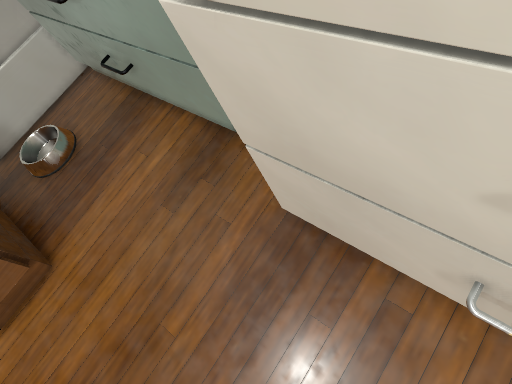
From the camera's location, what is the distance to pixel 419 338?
57.9cm

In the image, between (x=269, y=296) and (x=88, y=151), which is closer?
(x=269, y=296)

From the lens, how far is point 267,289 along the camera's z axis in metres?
0.699

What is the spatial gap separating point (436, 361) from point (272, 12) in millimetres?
592

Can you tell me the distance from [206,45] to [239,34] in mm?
58

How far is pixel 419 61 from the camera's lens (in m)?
0.190

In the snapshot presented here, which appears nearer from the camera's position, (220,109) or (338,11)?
(338,11)

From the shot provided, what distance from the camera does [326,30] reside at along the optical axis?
0.215m

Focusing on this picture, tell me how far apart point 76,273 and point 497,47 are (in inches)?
37.78

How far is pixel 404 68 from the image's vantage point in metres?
0.201

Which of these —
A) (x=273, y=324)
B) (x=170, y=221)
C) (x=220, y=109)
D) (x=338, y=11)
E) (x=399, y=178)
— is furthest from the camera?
(x=170, y=221)

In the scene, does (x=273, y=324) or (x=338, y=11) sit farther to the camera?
(x=273, y=324)

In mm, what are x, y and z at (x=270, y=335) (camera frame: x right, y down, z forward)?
(28, 280, 656)

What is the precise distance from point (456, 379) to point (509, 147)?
0.498 m

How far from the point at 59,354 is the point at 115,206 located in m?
0.376

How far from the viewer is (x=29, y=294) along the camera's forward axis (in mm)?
888

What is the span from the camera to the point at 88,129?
3.698 ft

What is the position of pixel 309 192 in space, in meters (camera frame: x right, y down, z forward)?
(0.080, 0.001, 0.500)

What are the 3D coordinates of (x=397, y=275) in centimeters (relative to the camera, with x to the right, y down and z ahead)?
(26.7, 15.8, 63.5)

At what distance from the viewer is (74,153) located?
1093 millimetres

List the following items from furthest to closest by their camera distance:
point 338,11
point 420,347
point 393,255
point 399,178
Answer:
point 420,347 > point 393,255 > point 399,178 > point 338,11

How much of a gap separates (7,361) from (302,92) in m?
0.969

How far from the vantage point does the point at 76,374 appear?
29.34 inches
